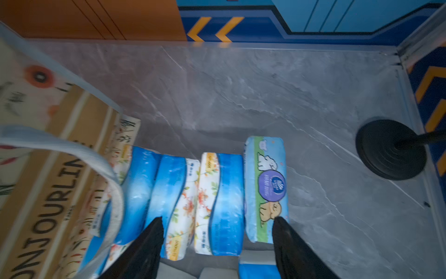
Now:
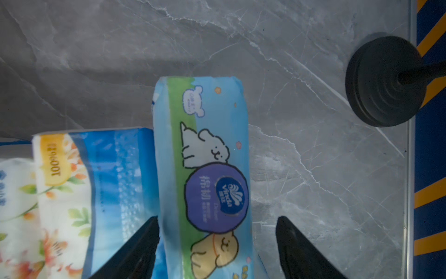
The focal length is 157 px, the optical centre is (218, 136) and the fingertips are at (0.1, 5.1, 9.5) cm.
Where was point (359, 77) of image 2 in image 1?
[364, 143]
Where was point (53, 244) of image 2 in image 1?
[203, 195]
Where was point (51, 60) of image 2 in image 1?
[188, 125]
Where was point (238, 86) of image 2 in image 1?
[281, 141]
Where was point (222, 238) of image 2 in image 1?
[273, 204]
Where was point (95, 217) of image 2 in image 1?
[219, 187]
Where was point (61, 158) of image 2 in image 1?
[211, 161]
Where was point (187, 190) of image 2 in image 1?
[259, 179]
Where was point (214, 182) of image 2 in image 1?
[270, 178]
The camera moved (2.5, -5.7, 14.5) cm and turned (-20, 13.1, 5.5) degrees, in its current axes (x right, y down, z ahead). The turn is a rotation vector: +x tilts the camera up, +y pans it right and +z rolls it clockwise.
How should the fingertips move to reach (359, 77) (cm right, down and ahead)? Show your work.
Match in image 1: (364, 143)
Lens distortion: small
Corrected for the turn = (364, 143) rotated by (20, -13.1, -5.5) degrees = (311, 79)
Parallax in x = 311 - 359 = -48 px
Pixels from centre = 311 - 218 = 93 px
Depth = (focal length × move right - pixels from centre × move ahead) / parallax = (157 × 2.5 - 93 × 14.5) / (-48) = (392.5 - 1348.5) / (-48) = -956 / (-48) = 19.9 cm
Right of the camera ≈ 18.0 cm
Down from the camera ≈ -7.1 cm
From the fingertips = (right, down, depth) - fingertips = (18.0, -7.1, 19.9) - (0.1, 5.1, 9.5) = (17.9, -12.2, 10.4) cm
Would closing now pinch that exact spot? no
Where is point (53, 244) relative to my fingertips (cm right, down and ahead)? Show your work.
Match in image 1: (203, 195)
Lens distortion: small
Corrected for the turn = (203, 195) rotated by (20, -13.1, -5.5) degrees = (170, 142)
Parallax in x = 170 - 53 = 117 px
Pixels from centre = 170 - 218 = -48 px
Depth = (focal length × move right - pixels from centre × move ahead) / parallax = (157 × 2.5 - (-48) × 14.5) / 117 = (392.5 - (-696)) / 117 = 1088.5 / 117 = 9.3 cm
Right of the camera ≈ -9.8 cm
Down from the camera ≈ 6.0 cm
From the fingertips = (right, down, depth) - fingertips = (-9.8, 6.0, 9.3) - (0.1, 5.1, 9.5) = (-9.9, 0.9, -0.2) cm
Would closing now pinch that exact spot? no
